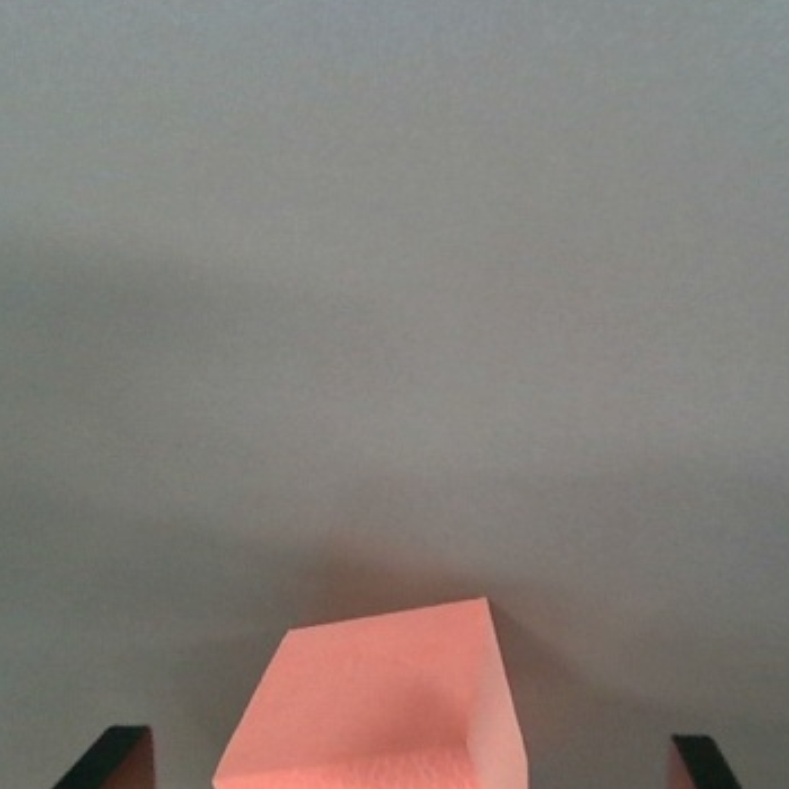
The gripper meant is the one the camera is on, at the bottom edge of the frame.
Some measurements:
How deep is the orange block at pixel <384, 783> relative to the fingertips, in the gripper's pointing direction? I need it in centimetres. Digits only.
0.7
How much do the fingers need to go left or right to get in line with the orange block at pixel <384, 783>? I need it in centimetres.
left 0.6
